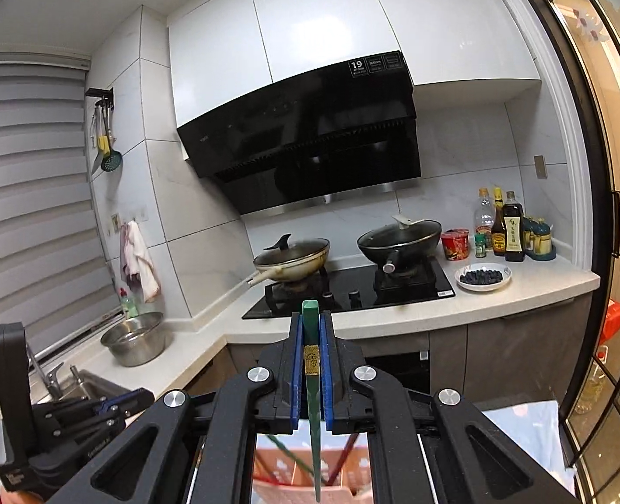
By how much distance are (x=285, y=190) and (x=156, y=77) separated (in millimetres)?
800

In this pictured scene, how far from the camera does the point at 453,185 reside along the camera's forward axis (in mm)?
1093

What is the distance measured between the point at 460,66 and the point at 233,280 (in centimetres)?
128.2

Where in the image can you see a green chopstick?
(313, 403)

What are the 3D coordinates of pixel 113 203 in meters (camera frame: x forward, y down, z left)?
(0.924, -0.209, 0.839)

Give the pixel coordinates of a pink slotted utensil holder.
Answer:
(310, 503)

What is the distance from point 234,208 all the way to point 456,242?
1056mm

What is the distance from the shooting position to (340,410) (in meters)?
0.066

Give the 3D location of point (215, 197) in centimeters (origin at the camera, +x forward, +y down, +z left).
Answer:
(119.6, -25.3, 44.3)

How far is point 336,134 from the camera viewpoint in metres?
0.892

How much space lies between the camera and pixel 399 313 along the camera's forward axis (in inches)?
29.59

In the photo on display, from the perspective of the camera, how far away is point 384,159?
3.395 feet

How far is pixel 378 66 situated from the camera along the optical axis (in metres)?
0.696

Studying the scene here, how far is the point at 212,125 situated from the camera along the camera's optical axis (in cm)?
90.9

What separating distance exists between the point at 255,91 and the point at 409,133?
0.583 m

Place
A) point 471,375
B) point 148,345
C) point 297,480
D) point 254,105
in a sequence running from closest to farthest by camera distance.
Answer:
1. point 297,480
2. point 471,375
3. point 148,345
4. point 254,105

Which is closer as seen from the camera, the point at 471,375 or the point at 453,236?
the point at 471,375

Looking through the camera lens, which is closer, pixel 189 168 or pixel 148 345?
pixel 148 345

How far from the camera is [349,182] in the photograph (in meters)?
1.146
